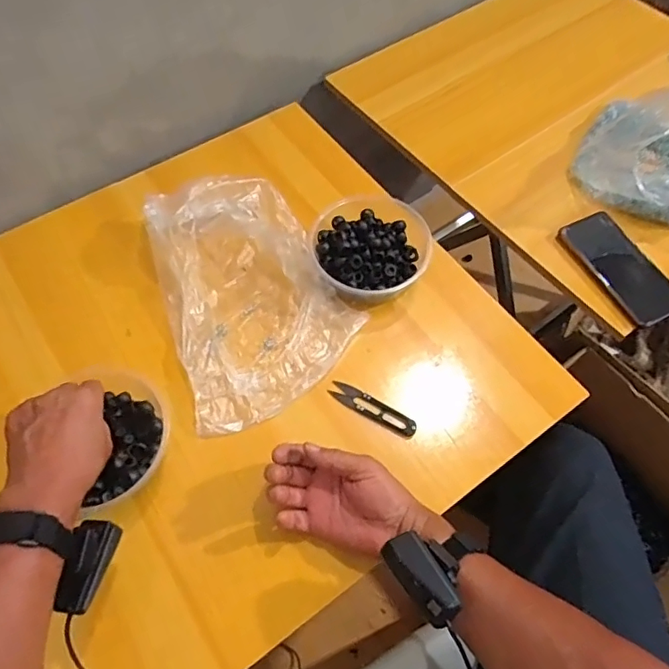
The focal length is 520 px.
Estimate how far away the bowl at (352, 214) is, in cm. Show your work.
Opposite edges: (309, 242), (434, 242)
Real size ≈ 15.4 cm
Apparent size = 434 - 309 = 125 px
Depth = focal length * real size / apparent size = 520 * 15.4 / 125 = 64.1 cm
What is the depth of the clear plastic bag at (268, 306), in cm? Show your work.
Opposite edges: (208, 177), (270, 417)
Real size ≈ 29.1 cm
Apparent size = sqrt((270 - 208)^2 + (417 - 177)^2) = 248 px
Depth = focal length * real size / apparent size = 520 * 29.1 / 248 = 61.0 cm
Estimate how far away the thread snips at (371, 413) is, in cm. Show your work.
Opposite edges: (332, 384), (416, 429)
Real size ≈ 10.5 cm
Apparent size = sqrt((416 - 332)^2 + (429 - 384)^2) = 95 px
Depth = focal length * real size / apparent size = 520 * 10.5 / 95 = 57.5 cm
